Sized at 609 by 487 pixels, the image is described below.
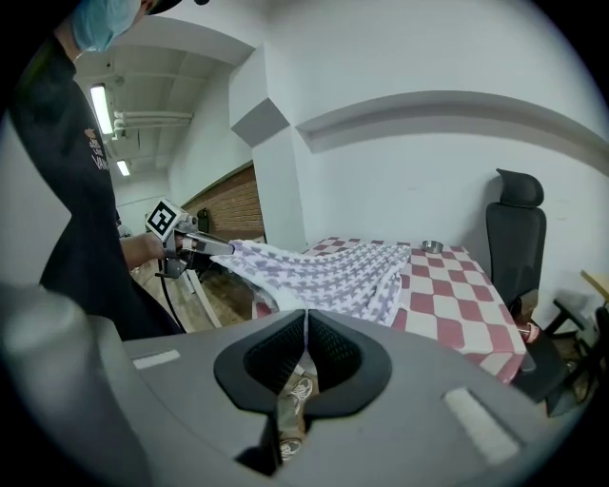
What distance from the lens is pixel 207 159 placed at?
1595mm

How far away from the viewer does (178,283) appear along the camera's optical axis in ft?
6.913

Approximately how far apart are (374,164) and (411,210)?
325 millimetres

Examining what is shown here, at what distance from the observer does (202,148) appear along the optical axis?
64.77 inches

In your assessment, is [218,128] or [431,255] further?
[218,128]

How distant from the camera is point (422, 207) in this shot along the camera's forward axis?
2.047ft

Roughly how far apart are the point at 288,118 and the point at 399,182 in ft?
2.366

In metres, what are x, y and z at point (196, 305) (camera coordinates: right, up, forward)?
(-1.427, -0.849, 1.524)

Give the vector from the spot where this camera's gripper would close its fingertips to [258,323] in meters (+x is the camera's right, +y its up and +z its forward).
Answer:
(-0.023, 0.000, -0.025)

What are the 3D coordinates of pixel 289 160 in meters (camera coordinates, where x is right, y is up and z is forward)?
(-0.095, 0.486, 0.795)

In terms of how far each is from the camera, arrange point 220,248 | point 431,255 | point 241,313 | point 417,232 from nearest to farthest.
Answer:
point 220,248, point 431,255, point 417,232, point 241,313

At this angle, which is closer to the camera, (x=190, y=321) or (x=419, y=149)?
(x=419, y=149)

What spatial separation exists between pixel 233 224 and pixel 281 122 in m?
1.529

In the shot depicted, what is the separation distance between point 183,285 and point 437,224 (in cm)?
332.3

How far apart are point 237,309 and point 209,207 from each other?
1836 mm

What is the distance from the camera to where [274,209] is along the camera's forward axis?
3.288 ft

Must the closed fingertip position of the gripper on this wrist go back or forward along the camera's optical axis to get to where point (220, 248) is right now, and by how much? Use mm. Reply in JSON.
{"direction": "forward", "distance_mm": 167}

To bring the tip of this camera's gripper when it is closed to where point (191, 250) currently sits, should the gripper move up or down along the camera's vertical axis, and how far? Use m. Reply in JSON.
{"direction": "up", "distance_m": 0.033}

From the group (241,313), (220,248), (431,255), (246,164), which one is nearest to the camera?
(220,248)

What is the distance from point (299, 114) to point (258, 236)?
1092mm

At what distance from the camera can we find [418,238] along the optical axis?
674mm

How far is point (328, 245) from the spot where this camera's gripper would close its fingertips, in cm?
71.1

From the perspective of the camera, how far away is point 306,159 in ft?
2.767

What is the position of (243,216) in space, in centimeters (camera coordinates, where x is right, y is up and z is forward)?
(-76.8, 30.4, 167.4)

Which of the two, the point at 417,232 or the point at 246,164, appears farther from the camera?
the point at 246,164

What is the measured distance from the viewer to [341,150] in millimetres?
775

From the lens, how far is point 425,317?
0.255m
